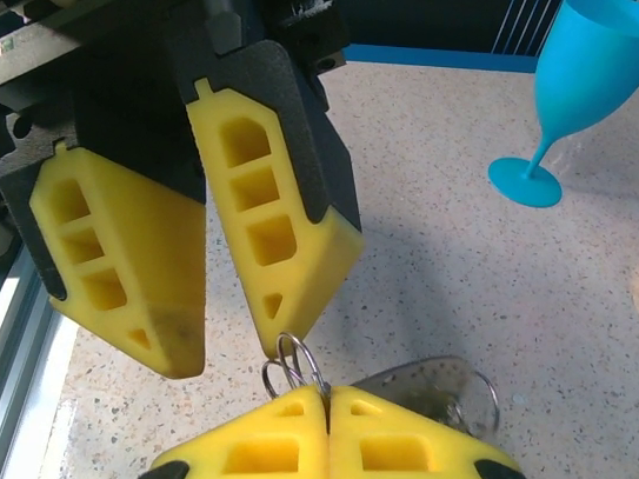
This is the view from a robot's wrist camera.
Estimate how far from the lens pixel column 231, row 35 is. Tell me briefly. Answer: It's about 10.0cm away.
Tell me: pixel column 398, row 285 or pixel column 245, row 113, which is nearer the camera? Tell me briefly. Answer: It's pixel column 245, row 113.
Range to pixel column 559, row 438? Tell me briefly. Answer: The depth is 28.3cm.
For pixel column 524, row 48 and pixel column 340, row 167, how much farther from the camera is the first? Tell me briefly. Answer: Around 57.3cm, I think.
